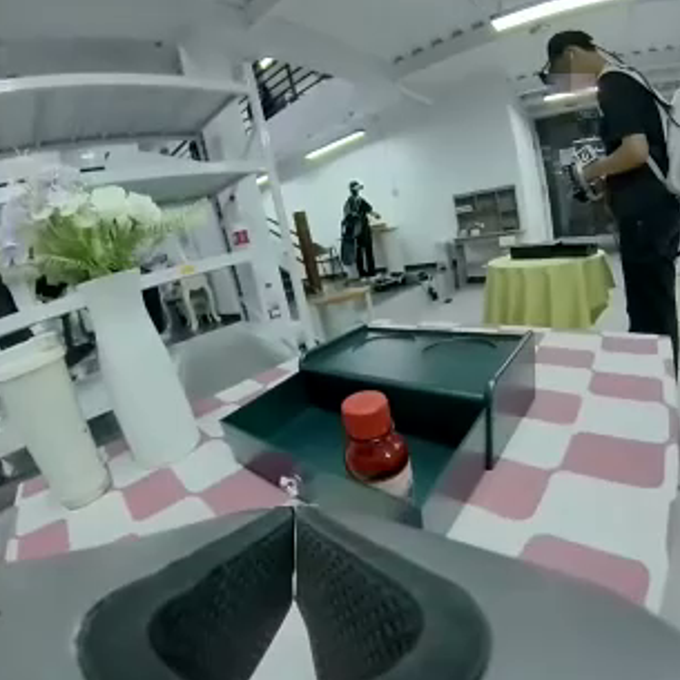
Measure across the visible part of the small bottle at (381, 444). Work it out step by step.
Real size ≈ 3.8 cm
Endpoints: (347, 448), (404, 443)
Apparent size = √((404 - 347)² + (448 - 443)²) = 57 px
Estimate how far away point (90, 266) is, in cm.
33.0
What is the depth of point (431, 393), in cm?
29.0
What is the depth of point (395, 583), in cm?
6.9
